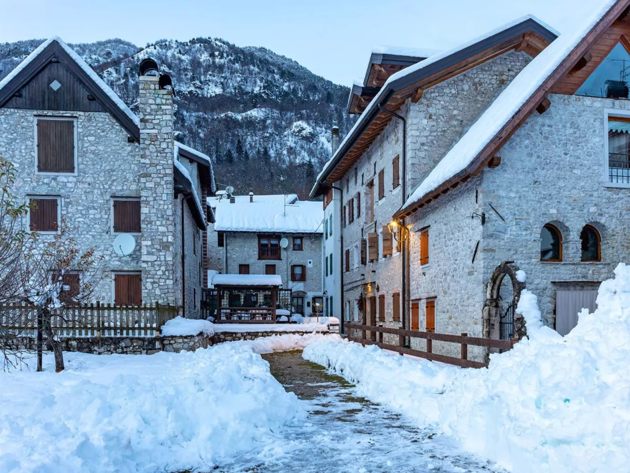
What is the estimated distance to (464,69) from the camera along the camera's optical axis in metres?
18.2

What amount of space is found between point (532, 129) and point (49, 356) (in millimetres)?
13994

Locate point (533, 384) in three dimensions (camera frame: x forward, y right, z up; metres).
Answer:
(6.18, 2.45, -1.66)

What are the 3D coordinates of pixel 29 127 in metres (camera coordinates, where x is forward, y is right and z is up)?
(20.20, -10.11, 3.84)

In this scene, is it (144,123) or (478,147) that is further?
(144,123)

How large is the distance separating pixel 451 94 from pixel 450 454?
566 inches

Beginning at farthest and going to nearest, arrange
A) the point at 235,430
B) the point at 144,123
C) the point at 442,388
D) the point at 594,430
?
the point at 144,123
the point at 442,388
the point at 235,430
the point at 594,430

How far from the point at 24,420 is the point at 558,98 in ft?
45.3

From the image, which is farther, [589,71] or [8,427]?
[589,71]

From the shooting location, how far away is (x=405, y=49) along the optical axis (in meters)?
20.7

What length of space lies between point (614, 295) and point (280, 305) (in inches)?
1355

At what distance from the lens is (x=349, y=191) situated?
28.3m

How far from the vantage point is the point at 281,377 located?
43.5 ft

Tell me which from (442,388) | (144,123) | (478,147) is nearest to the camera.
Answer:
(442,388)

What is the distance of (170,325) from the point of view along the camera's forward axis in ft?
58.3

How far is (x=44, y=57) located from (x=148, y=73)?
3613 mm

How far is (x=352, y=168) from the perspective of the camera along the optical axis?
27.7 m

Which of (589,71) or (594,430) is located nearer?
(594,430)

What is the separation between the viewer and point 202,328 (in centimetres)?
1933

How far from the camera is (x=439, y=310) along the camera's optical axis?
645 inches

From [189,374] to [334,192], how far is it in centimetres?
2102

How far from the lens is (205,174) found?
95.5 feet

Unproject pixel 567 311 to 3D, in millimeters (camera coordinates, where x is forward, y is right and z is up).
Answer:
(13640, 6239, -1842)
